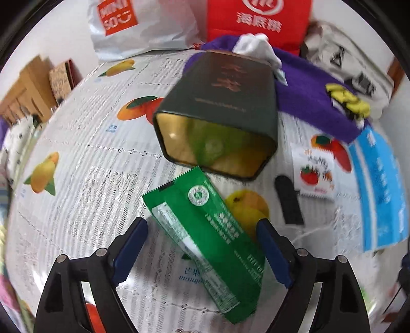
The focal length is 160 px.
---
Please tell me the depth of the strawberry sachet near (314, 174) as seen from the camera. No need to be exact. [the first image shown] approximately 137 mm
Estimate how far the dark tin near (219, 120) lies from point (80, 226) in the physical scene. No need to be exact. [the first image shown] approximately 145 mm
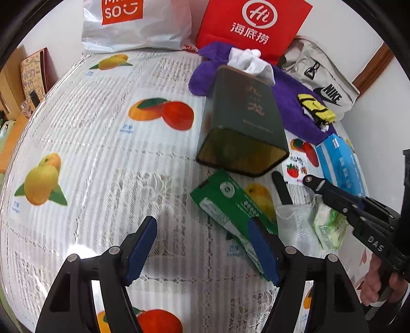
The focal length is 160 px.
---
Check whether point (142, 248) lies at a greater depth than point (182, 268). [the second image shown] no
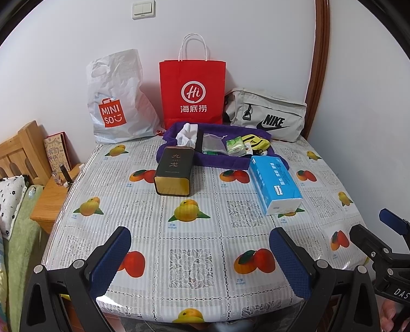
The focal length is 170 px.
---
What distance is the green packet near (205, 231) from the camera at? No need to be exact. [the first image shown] approximately 109 mm
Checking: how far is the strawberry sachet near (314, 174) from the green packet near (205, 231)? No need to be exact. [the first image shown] approximately 126 mm
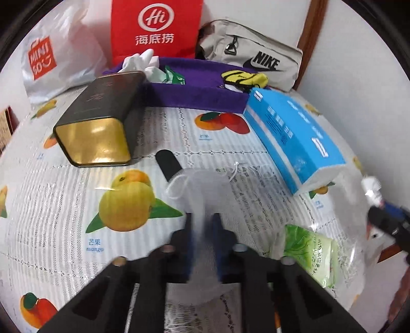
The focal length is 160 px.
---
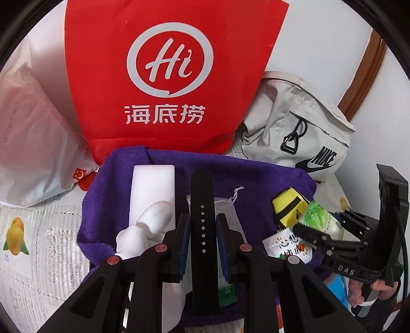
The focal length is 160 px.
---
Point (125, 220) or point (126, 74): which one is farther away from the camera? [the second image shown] point (126, 74)
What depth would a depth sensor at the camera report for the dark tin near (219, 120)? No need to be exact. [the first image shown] approximately 81 mm
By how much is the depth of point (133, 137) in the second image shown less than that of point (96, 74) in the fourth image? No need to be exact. 102 mm
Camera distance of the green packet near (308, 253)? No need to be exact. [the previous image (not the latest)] approximately 97 mm
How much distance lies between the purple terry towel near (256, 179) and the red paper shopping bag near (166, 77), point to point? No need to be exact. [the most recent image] approximately 202 mm
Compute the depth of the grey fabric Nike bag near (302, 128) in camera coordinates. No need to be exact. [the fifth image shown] approximately 214 mm
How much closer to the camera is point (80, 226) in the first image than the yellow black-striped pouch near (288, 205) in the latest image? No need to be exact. 110 mm
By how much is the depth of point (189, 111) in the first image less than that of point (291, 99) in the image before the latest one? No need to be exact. 114 mm
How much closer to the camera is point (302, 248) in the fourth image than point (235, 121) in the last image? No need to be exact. 107 mm
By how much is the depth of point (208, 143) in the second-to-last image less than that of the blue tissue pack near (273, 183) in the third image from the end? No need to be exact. 163 mm
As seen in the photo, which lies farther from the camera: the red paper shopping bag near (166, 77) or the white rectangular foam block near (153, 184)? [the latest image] the white rectangular foam block
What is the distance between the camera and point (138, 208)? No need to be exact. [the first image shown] approximately 120 mm
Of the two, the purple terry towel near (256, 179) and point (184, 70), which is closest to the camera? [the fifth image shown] point (184, 70)
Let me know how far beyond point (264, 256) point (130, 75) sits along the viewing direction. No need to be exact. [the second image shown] approximately 114 mm
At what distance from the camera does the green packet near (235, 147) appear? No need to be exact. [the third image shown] approximately 501 mm
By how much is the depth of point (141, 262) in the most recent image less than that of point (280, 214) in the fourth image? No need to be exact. 80 mm
